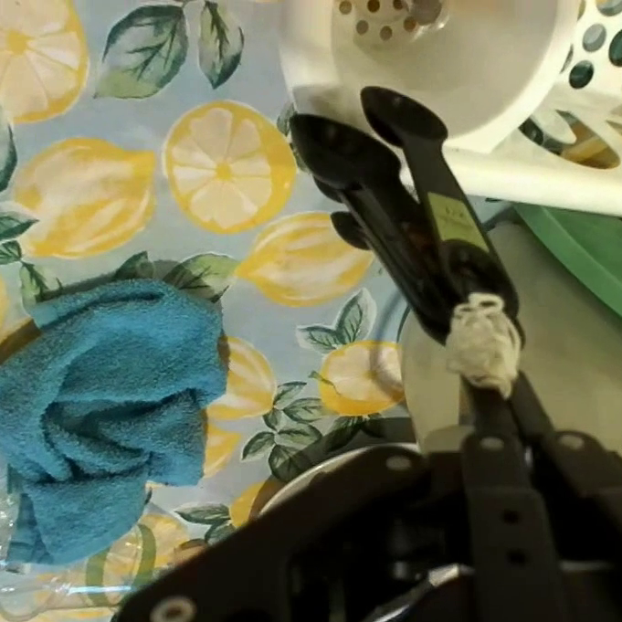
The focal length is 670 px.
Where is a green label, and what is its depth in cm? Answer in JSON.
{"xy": [456, 222], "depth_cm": 18.7}
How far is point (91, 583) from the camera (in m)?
0.550
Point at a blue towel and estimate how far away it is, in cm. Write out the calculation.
Location: (86, 407)
Opposite edges: (76, 293), (136, 520)
Span in pixels = √((136 - 76)² + (520 - 293)²) = 235 px
Real span ≈ 15.5 cm
Depth = focal length × real span / span in pixels = 670 × 15.5 / 235 = 44.2 cm
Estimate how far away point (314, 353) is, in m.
0.488
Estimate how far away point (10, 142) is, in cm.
35.1
